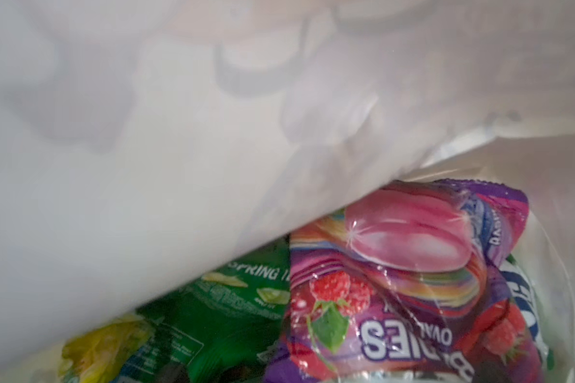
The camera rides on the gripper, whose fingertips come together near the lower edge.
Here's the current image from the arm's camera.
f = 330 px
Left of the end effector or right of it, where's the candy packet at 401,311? Right
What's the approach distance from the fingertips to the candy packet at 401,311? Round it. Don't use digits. Three centimetres
